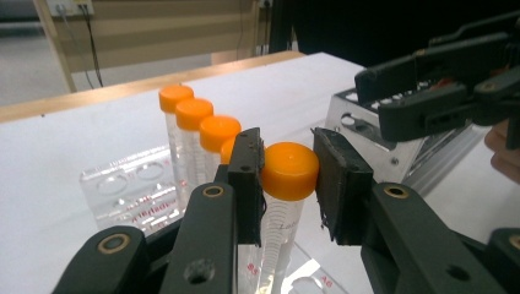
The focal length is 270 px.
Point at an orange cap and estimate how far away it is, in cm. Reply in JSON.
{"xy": [290, 172], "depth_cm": 8.7}
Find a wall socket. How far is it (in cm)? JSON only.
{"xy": [75, 11], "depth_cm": 123.8}
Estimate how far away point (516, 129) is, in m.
0.126
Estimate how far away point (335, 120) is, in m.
0.300
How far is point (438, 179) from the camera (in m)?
0.302
